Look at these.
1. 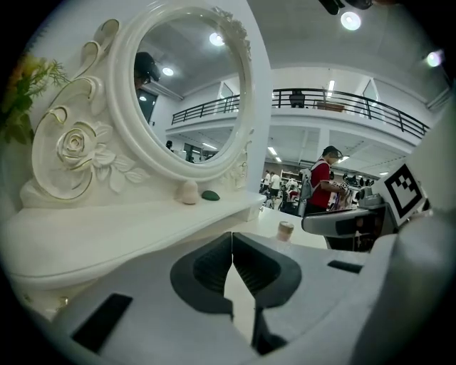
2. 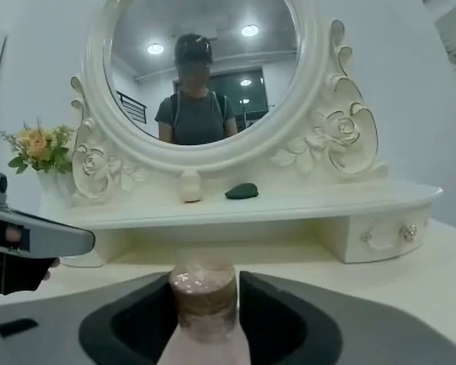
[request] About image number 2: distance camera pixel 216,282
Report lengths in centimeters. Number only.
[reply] 8
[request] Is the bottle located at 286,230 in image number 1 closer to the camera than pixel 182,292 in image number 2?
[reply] no
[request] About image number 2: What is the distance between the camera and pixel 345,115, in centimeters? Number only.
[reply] 27
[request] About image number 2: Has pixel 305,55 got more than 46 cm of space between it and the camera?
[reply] no
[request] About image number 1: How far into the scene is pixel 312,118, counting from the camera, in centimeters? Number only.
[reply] 196
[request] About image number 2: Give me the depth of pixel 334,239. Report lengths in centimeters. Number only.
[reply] 22
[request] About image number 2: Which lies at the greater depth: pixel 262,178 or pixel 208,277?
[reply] pixel 262,178
